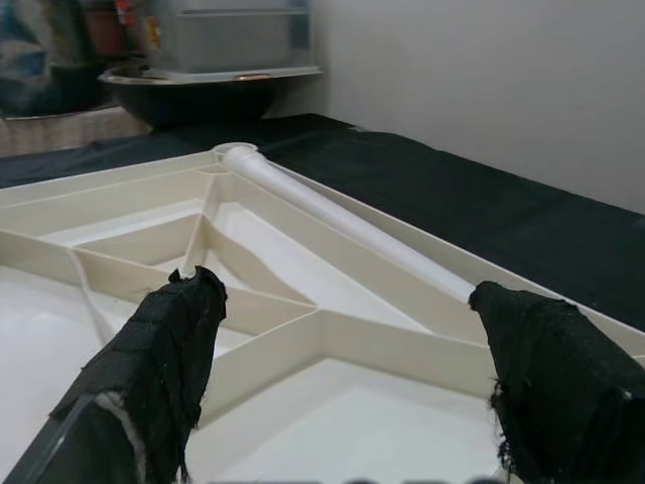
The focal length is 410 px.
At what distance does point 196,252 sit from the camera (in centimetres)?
32.5

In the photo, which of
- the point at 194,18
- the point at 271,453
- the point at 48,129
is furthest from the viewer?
the point at 48,129

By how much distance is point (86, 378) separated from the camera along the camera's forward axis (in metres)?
0.061

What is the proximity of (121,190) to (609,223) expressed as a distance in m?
0.522

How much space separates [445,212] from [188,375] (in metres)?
0.404

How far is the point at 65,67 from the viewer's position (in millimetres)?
927

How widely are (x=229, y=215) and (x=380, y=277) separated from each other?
0.193 m

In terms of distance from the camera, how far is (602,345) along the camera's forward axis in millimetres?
69

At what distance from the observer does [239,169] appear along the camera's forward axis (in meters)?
0.464

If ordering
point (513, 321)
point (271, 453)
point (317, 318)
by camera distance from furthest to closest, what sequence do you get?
1. point (317, 318)
2. point (271, 453)
3. point (513, 321)

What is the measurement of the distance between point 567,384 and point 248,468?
17.0cm

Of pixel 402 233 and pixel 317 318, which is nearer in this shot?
pixel 317 318

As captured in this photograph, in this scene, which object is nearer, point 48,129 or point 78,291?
point 78,291

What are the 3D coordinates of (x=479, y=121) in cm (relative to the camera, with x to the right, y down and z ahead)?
(22.6, -17.6, 59.7)

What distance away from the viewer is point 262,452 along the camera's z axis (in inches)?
7.93

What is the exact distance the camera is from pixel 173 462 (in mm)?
74

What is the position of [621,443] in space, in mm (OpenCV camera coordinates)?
(44, 30, 61)

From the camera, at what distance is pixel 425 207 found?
461 mm

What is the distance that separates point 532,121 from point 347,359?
0.447 metres

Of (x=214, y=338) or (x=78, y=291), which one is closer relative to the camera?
(x=214, y=338)

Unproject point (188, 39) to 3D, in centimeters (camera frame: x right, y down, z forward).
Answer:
(-23.0, -33.9, 68.3)

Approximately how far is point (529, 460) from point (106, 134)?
1088 millimetres

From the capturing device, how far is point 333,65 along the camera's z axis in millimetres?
807
